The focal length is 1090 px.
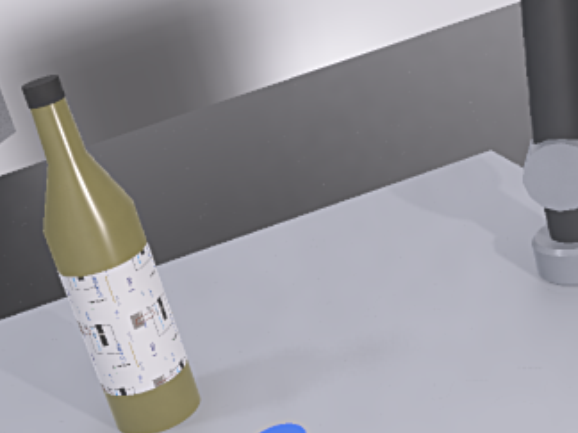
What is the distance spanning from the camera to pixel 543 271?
0.95 meters

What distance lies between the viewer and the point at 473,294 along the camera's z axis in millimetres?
976

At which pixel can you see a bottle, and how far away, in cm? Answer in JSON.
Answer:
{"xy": [109, 277], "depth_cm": 84.8}

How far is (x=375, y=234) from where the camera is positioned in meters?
1.17

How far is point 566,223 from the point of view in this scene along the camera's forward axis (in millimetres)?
933

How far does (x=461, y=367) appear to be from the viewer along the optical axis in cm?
86.7

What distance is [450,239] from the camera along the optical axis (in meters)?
1.10

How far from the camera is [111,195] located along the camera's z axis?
2.782ft
